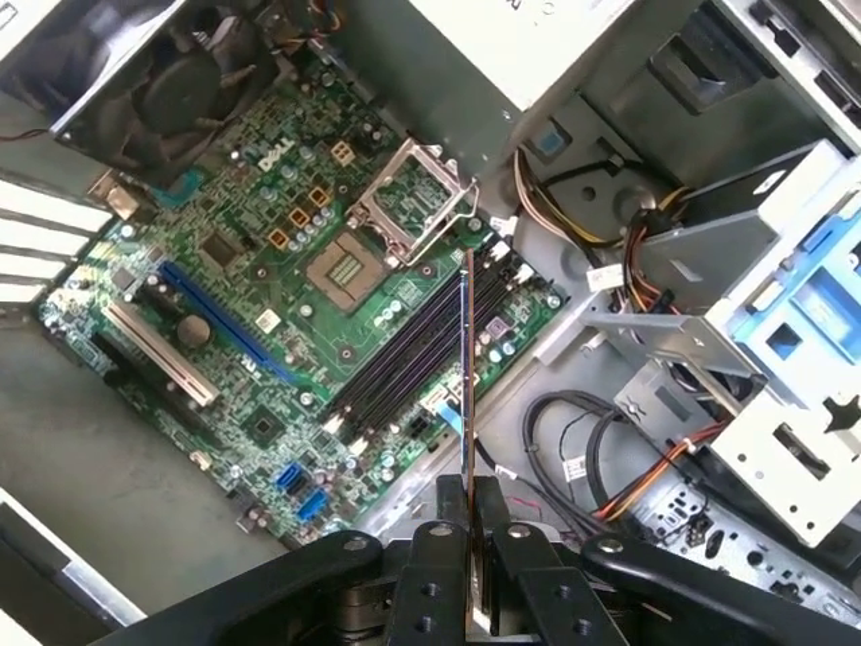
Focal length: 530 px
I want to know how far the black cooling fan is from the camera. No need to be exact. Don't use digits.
Twenty-two centimetres
